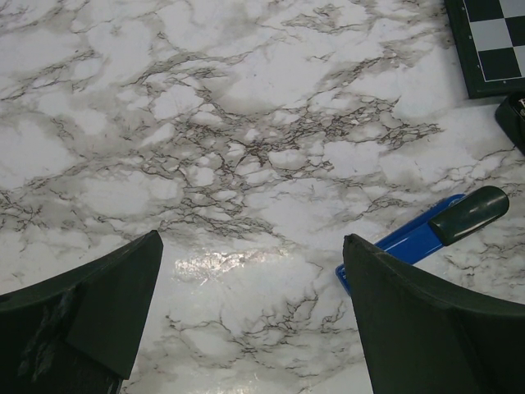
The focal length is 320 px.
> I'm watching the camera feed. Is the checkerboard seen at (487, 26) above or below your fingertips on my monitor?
above
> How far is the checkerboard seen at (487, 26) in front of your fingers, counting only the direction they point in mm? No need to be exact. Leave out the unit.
273
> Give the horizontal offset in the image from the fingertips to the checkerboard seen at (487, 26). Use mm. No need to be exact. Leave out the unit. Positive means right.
241
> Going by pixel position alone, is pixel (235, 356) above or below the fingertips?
below
